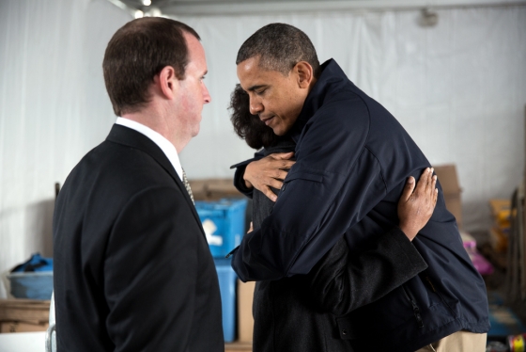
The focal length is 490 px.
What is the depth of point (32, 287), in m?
3.166
